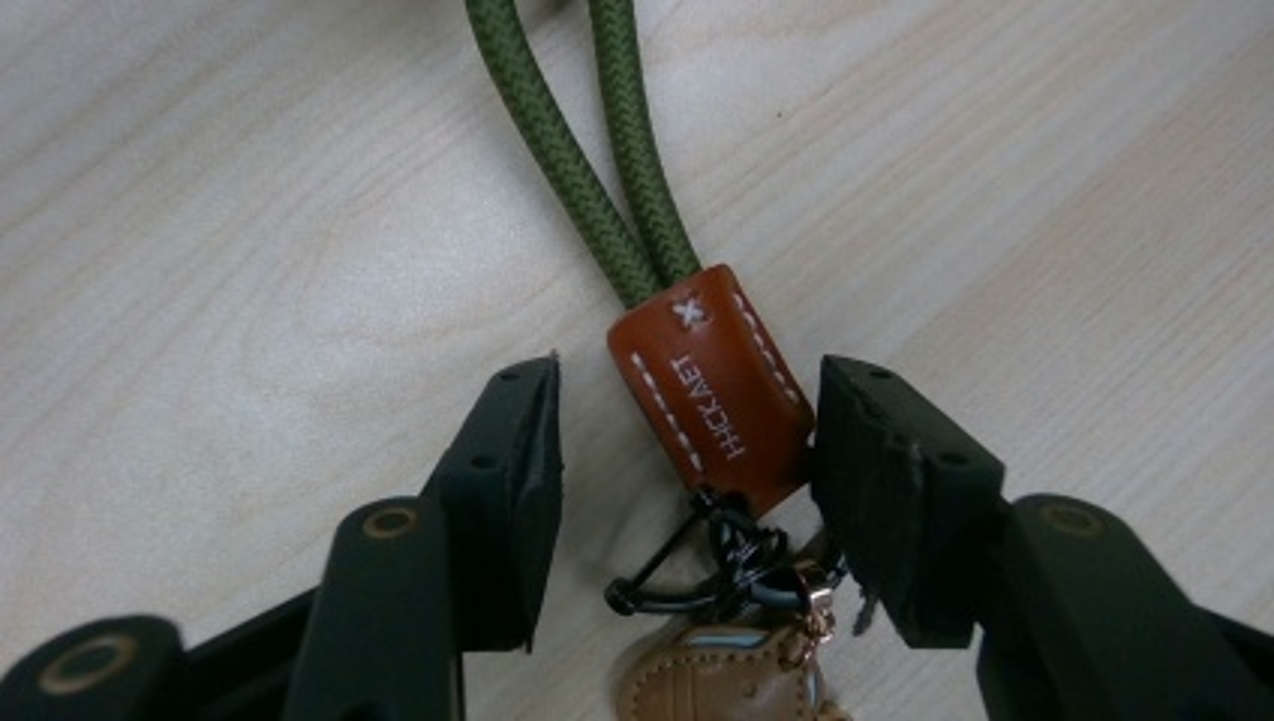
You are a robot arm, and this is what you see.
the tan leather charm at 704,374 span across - 24 millimeters
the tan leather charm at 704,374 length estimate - 38 millimeters
